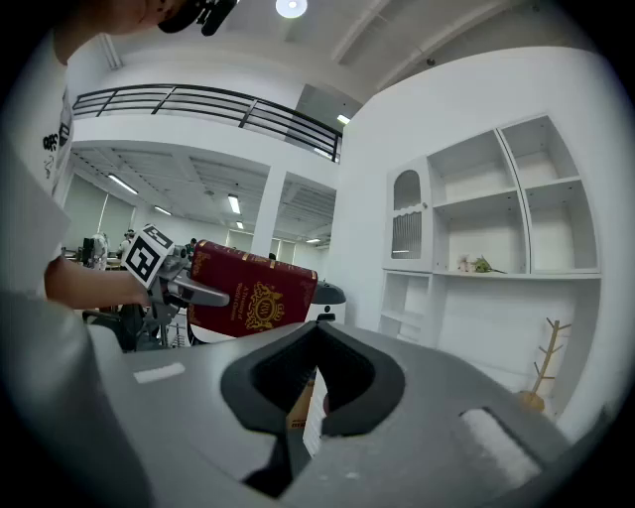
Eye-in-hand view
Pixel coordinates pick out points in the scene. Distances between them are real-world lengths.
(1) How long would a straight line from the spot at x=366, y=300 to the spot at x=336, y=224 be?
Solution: 1.0 metres
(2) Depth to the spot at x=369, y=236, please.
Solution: 1.3 metres
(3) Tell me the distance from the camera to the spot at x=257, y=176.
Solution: 2.1 metres
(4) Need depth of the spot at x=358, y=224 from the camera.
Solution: 1.5 metres
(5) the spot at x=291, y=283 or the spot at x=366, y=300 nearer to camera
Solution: the spot at x=291, y=283
